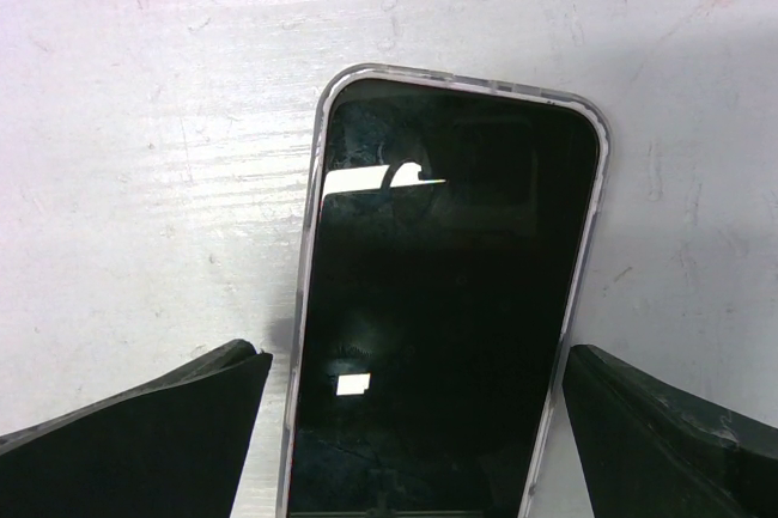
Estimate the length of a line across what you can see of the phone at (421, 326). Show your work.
True size ≈ 7.6 cm
Opposite edges: (297, 311), (566, 345)
Size in pixels = √((566 - 297)² + (345 - 311)²) = 271 px
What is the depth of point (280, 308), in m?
0.157
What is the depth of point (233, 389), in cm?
12.7
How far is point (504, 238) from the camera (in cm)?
13.6
